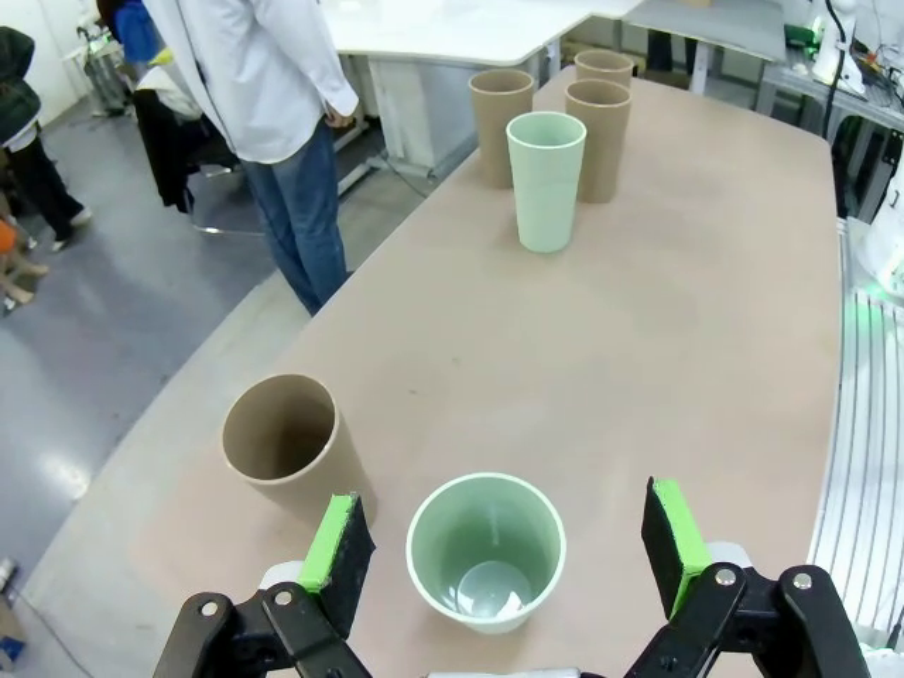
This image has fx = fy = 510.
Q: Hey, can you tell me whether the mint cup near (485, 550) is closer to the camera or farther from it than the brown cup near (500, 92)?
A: Closer
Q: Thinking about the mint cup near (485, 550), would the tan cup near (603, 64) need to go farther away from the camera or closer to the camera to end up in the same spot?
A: Closer
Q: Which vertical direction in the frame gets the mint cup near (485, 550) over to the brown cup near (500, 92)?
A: Up
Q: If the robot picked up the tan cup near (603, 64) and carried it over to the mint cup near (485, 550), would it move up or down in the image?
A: Down
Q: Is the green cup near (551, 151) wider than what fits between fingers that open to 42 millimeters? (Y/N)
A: Y
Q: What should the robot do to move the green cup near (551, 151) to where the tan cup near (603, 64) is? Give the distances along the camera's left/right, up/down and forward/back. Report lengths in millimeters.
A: 130 millimeters right / 233 millimeters up / 181 millimeters forward
